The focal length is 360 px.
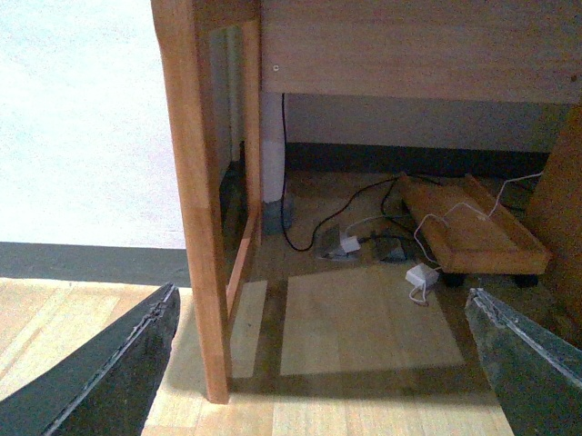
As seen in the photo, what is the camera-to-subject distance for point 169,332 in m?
0.094

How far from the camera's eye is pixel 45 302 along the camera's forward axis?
2.728 feet

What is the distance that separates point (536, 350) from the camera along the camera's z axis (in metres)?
0.076

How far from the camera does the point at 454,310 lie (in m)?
0.848

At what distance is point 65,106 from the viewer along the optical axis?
0.633 metres

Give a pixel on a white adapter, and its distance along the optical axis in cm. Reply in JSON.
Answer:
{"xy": [420, 275], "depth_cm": 92.4}

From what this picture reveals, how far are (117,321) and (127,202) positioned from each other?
0.713 meters

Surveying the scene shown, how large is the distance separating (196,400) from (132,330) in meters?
0.629

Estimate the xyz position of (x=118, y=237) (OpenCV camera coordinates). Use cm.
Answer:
(-36.2, 3.0, 76.2)

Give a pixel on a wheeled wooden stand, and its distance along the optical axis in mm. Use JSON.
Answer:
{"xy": [473, 232], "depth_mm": 947}

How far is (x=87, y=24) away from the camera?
1.862 ft

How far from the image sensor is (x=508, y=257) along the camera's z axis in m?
0.810

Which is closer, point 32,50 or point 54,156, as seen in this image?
point 32,50

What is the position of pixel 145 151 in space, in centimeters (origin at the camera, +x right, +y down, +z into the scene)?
(-27.0, -13.4, 67.5)

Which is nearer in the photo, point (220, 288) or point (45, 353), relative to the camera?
point (220, 288)

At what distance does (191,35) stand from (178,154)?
0.368 ft

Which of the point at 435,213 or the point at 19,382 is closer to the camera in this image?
the point at 19,382

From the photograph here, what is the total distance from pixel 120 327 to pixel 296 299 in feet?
2.645

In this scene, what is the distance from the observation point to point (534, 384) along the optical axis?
78 millimetres
